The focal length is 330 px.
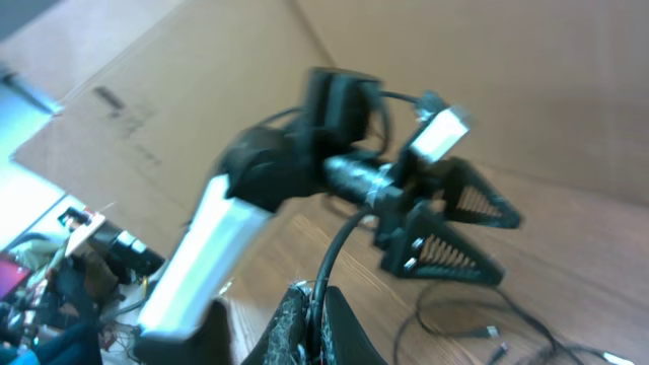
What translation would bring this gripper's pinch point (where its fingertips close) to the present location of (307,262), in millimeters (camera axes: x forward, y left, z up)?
(842, 39, -197)

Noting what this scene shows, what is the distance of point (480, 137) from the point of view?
2.404ft

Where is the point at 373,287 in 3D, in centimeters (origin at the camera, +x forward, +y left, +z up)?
(75.5, -11.9, -24.5)

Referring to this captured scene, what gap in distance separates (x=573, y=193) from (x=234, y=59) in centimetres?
86.9

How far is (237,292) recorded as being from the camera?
1.024 m

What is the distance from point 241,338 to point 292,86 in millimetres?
739

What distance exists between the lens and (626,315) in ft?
1.558

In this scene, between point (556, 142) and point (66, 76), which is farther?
point (66, 76)

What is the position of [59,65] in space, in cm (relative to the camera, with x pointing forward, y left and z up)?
(75.0, 60.4, 26.6)

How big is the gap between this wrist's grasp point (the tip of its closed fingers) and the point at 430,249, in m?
0.183

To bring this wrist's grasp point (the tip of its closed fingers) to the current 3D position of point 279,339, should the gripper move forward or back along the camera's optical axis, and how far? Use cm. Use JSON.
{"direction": "back", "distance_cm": 3.1}

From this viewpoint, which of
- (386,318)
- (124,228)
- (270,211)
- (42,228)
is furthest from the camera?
(42,228)

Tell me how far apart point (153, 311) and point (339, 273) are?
1.825 feet

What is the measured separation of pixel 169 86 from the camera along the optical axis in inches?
33.95

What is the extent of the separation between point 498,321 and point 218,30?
92.7 centimetres

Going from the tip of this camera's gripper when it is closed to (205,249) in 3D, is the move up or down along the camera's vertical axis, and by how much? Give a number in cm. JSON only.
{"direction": "down", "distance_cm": 3.5}

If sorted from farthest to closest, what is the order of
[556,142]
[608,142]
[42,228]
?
[42,228], [556,142], [608,142]

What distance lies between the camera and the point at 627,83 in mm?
427

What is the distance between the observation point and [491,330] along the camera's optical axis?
559mm

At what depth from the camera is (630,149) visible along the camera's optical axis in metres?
0.490

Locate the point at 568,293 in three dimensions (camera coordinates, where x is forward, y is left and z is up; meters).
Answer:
(0.533, -0.403, -0.185)

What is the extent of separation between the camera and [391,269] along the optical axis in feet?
0.881

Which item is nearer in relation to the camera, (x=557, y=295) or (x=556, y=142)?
(x=557, y=295)

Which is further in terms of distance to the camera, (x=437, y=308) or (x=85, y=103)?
(x=85, y=103)

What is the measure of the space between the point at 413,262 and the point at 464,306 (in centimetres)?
43.4

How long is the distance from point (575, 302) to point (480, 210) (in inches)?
13.73

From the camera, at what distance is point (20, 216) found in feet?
9.961
